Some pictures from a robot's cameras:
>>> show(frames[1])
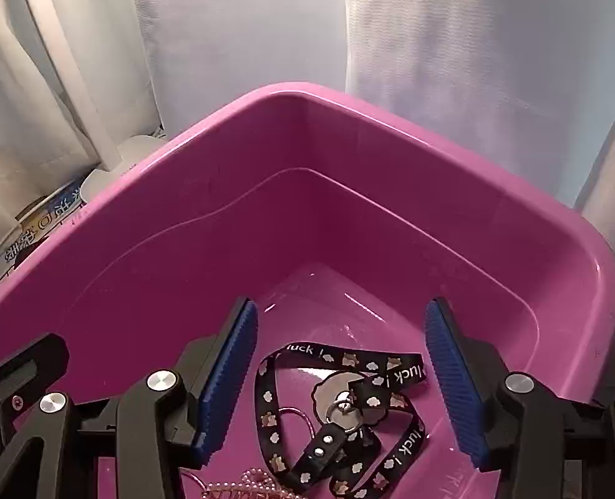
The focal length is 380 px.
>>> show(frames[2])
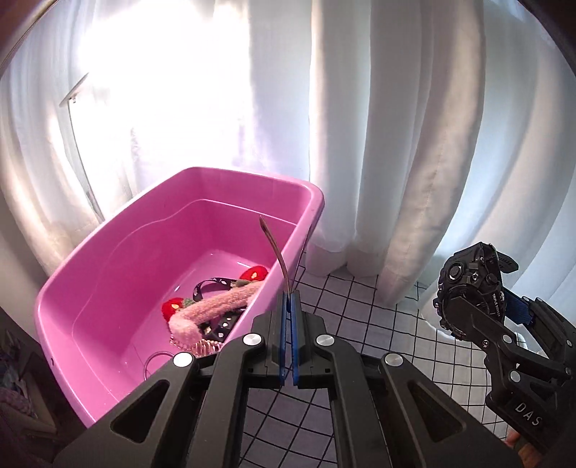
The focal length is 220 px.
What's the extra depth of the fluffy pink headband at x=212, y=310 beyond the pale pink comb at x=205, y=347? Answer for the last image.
about 58 millimetres
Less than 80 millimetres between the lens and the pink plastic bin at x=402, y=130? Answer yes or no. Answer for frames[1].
no
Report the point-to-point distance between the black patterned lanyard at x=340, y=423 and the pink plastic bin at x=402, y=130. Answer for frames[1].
about 222 millimetres
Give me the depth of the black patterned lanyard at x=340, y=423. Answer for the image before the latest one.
about 281 millimetres
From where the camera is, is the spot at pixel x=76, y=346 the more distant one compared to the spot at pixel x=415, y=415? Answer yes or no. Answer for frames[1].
no
